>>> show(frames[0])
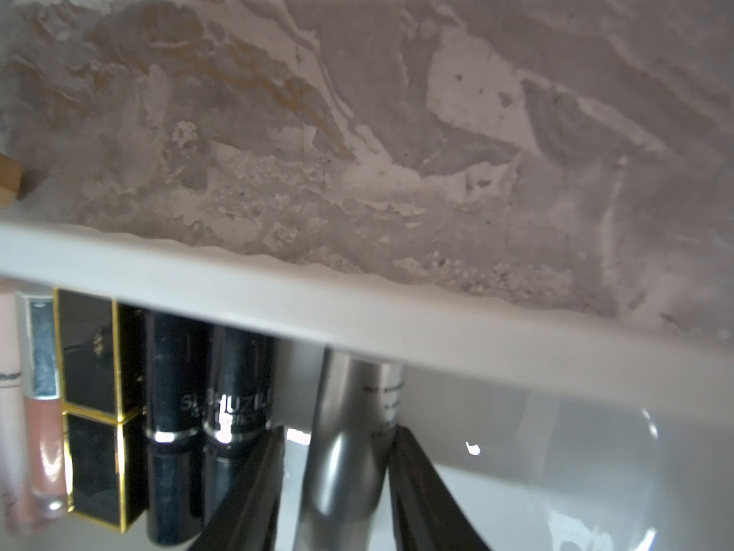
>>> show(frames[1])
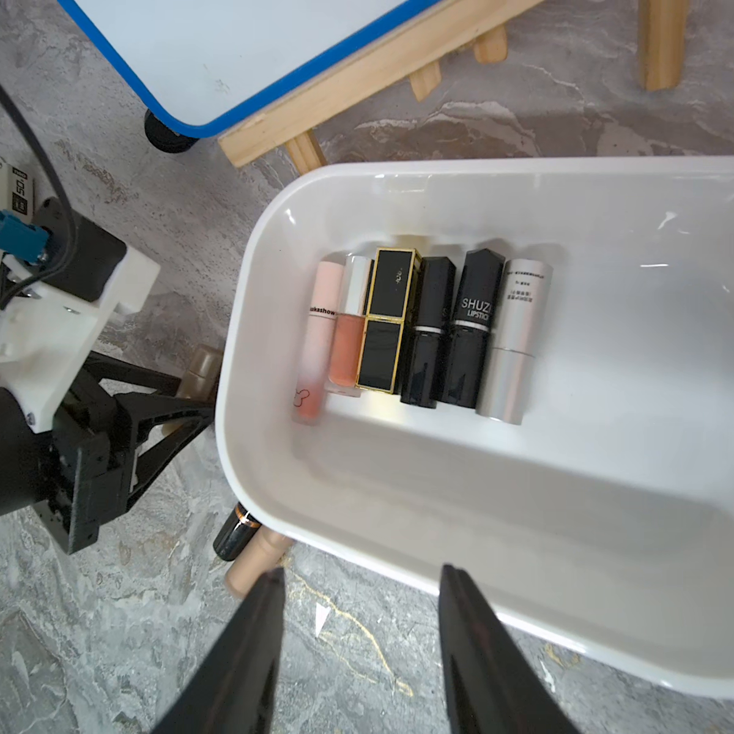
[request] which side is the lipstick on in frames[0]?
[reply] left
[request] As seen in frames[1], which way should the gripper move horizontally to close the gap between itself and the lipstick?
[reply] right
